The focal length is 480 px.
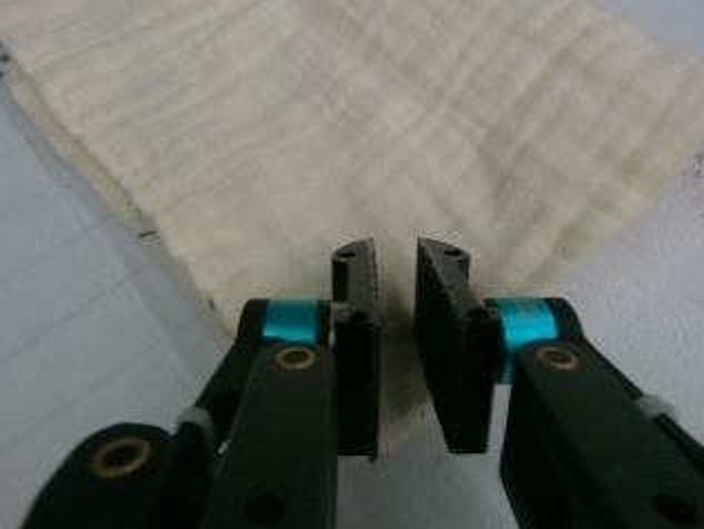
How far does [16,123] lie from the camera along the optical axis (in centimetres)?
14.4

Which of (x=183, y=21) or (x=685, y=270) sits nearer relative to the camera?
(x=685, y=270)

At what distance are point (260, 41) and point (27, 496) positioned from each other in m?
0.14

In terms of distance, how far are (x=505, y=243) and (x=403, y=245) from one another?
0.03 m

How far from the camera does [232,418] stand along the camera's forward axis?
0.07m

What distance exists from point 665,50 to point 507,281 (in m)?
0.10

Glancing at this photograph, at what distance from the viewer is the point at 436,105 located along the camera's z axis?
143mm

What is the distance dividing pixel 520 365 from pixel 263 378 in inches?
1.37

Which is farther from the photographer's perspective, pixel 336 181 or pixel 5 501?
pixel 336 181

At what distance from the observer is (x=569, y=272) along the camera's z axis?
0.12 meters

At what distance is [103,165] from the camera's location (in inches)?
5.36

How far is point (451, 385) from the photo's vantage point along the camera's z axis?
0.08m

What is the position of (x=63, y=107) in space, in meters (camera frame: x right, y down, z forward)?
(-0.089, -0.048, 0.146)

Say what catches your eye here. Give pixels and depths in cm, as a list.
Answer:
- cloth [376,121]: 14.1 cm

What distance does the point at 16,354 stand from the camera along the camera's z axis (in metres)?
0.11

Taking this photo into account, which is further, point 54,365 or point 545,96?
point 545,96

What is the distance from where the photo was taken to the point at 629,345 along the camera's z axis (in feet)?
0.36

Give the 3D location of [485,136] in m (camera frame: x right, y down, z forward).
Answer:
(0.038, -0.036, 0.138)
